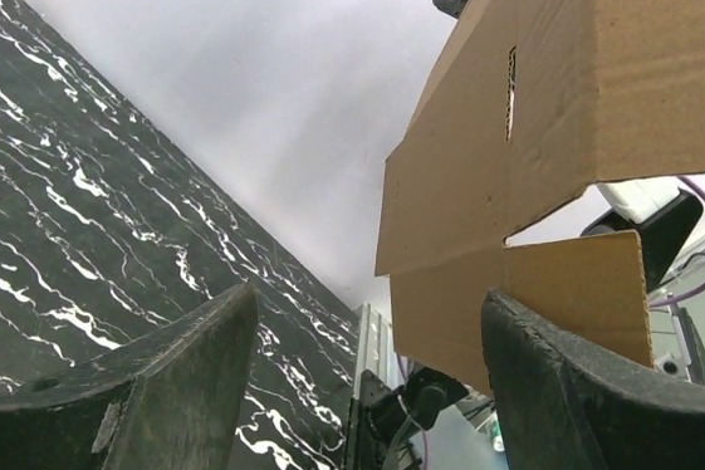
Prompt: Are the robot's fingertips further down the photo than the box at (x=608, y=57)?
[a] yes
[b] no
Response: a

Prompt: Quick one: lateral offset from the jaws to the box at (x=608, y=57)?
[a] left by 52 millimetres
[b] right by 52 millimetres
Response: b

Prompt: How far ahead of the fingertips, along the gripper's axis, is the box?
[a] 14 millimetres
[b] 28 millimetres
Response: a

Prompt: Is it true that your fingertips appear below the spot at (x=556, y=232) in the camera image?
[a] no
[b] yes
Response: b

